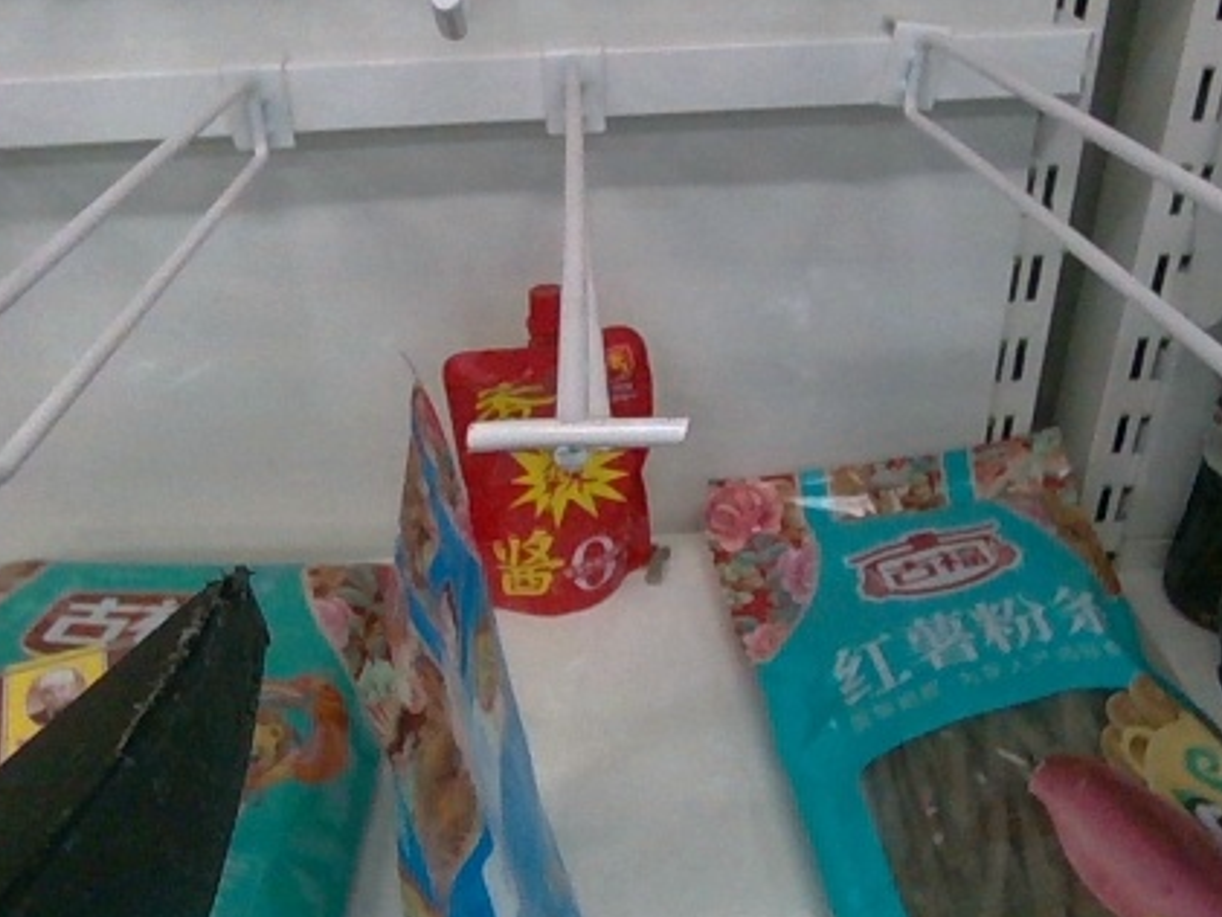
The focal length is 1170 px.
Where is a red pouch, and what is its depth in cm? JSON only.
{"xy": [561, 538], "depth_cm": 57.5}
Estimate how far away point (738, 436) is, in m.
0.62
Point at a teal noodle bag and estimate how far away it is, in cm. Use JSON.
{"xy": [1052, 857], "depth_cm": 41.4}
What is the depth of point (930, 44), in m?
0.49
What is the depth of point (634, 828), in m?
0.48
